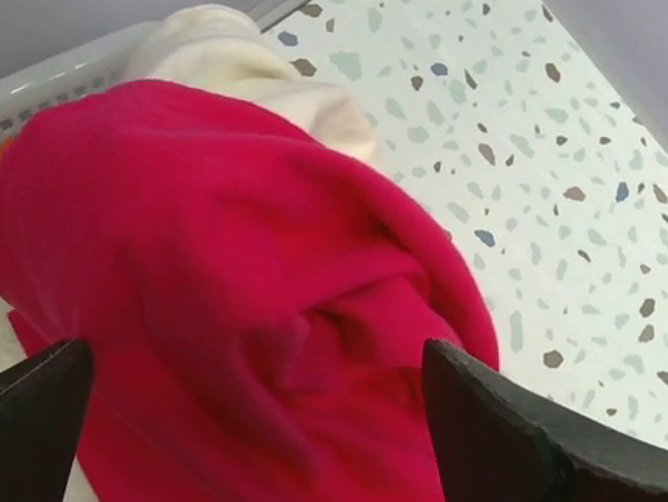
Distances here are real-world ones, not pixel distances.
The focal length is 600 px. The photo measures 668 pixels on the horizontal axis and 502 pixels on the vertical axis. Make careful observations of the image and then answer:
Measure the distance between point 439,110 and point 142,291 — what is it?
15.30 inches

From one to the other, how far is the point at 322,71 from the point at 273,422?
35.7cm

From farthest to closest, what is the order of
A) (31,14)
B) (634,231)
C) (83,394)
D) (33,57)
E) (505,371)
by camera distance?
(634,231) > (505,371) > (33,57) > (31,14) > (83,394)

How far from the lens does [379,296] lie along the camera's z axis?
0.576 feet

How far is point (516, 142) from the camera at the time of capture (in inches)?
20.51

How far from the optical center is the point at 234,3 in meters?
0.470

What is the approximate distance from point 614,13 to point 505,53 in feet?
0.395

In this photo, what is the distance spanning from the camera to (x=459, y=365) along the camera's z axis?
0.408 feet

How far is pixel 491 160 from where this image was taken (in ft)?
1.666

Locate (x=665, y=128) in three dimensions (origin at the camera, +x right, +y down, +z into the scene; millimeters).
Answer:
(313, -116, 590)

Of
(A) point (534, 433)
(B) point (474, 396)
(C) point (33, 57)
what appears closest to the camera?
(A) point (534, 433)

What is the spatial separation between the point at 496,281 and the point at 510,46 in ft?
0.699

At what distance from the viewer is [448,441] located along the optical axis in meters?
0.127

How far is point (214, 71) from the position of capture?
254 mm

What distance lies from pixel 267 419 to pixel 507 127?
42.2 centimetres

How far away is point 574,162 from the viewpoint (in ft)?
1.771

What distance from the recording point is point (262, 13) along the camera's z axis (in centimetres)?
46.6

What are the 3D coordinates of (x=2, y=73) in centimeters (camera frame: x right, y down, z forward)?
(-18.3, -9.8, 31.5)

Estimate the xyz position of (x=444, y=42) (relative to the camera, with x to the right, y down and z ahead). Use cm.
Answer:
(9.2, -17.7, 51.6)

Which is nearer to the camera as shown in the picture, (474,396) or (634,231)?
(474,396)

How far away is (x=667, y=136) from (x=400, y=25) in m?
0.284

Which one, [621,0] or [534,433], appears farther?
[621,0]

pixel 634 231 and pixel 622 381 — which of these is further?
pixel 634 231
